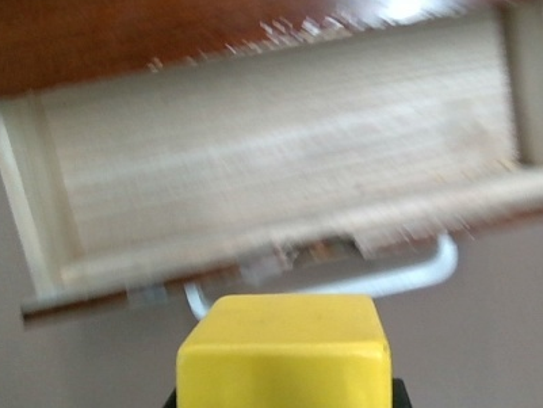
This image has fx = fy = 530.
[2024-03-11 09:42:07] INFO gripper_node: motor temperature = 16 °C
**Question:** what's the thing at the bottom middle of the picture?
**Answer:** a yellow block

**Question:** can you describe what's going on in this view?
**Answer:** a wooden drawer is pulled open and looks empty, with a pale curved handle on its front. a yellow block is close to the camera at the bottom, and the background is a plain greyish surface. the drawer looks blurry.

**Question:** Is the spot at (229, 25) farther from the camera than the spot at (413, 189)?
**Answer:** No.

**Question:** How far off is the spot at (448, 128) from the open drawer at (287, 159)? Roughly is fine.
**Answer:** 11 centimetres.

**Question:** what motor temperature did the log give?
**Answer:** 16 °C

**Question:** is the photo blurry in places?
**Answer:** yes, it is

